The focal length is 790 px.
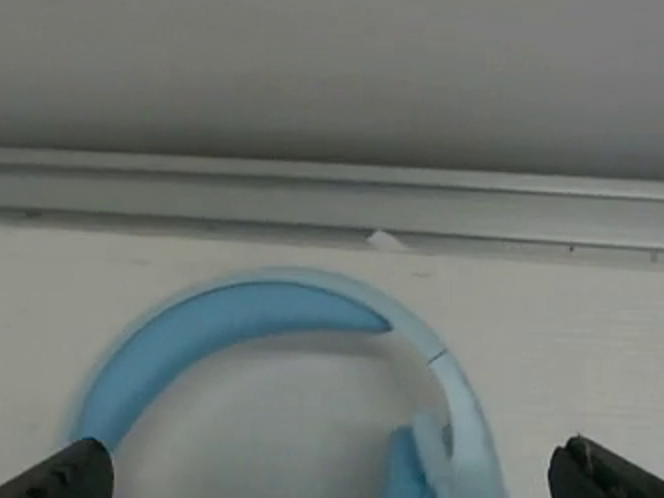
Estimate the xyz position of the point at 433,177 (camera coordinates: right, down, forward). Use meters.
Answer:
(0.057, -0.040, 0.448)

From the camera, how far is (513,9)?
0.352 meters

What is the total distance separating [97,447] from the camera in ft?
0.457

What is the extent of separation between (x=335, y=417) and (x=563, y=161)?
0.642 feet

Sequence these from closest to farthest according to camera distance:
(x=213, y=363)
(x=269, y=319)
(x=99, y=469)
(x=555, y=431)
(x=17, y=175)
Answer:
1. (x=99, y=469)
2. (x=269, y=319)
3. (x=555, y=431)
4. (x=213, y=363)
5. (x=17, y=175)

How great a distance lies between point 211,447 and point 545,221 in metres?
0.212

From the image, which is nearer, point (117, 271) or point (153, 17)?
point (153, 17)

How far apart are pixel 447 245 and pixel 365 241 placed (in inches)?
1.75

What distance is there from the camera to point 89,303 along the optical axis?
16.95 inches

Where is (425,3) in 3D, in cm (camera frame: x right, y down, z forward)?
(4.1, -10.7, 35.8)

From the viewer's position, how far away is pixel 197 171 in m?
0.471

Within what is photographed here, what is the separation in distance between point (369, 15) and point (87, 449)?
0.280m

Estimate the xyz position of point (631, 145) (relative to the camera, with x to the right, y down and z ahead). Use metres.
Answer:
(0.160, -0.055, 0.426)

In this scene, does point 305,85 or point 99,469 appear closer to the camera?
point 99,469

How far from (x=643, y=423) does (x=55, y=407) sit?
29.8cm

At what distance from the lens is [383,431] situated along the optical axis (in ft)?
1.254

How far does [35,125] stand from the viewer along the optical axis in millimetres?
491

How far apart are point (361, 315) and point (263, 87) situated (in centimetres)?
15.3

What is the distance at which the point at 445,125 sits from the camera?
436 millimetres

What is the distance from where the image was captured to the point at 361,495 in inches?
14.60

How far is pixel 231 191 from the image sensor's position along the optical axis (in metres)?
0.461

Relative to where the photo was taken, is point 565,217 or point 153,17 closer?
point 153,17

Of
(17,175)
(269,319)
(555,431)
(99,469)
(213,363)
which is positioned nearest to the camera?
(99,469)
